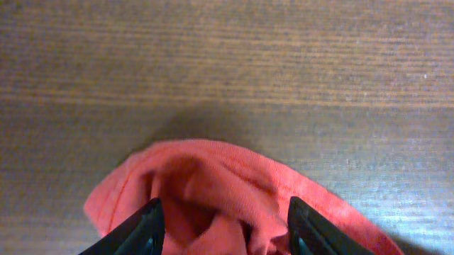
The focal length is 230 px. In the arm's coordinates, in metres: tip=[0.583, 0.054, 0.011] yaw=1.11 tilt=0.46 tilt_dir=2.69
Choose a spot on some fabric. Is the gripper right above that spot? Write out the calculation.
Fabric: pixel (224, 188)
Where the gripper would land: (225, 204)
Offset right in the picture: about -0.001 m
Offset up in the picture: about 0.007 m
Picture right, in the arm's axes = (cos(yaw), sin(yaw)) = (cos(1.11), sin(1.11)) = (0.445, 0.896)
Picture up, in the arm's axes = (-sin(yaw), cos(yaw)) = (-0.896, 0.445)
Move = offset right * picture right + offset up * picture up = -0.001 * (0.445, 0.896) + 0.007 * (-0.896, 0.445) = (-0.007, 0.002) m
Goal = tip + move = (0.583, 0.054) + (-0.007, 0.002) = (0.576, 0.056) m
Distance to move = sqrt((-0.007)^2 + 0.002^2) = 0.007 m
Lined up (within 0.02 m)? 0.007 < 0.02, so yes
